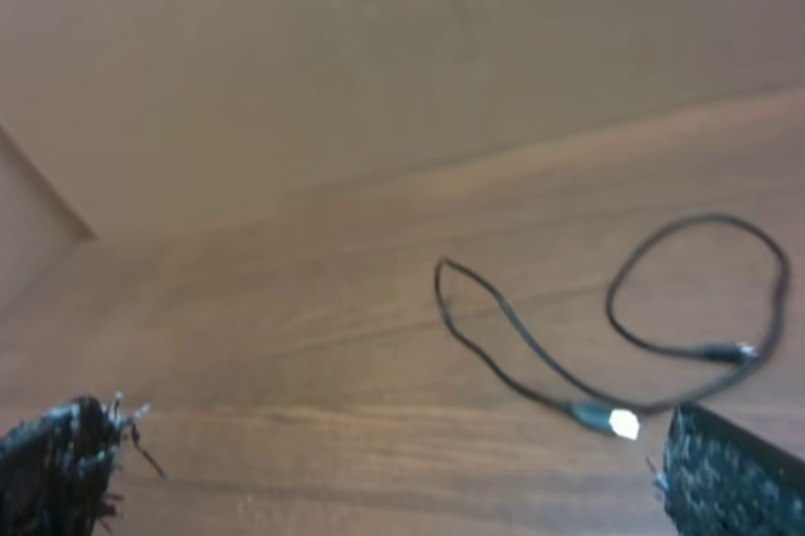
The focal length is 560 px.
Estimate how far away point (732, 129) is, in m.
0.565
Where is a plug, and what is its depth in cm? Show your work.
Position in the image: (614, 422)
Endpoints: (570, 409), (637, 428)
Span in the image = sqrt((637 - 570)^2 + (428 - 409)^2) = 70 px
Real span ≈ 4.5 cm
Depth = focal length * real span / span in the image = 560 * 4.5 / 70 = 36.0 cm
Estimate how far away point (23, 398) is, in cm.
72.3
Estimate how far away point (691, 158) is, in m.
0.555
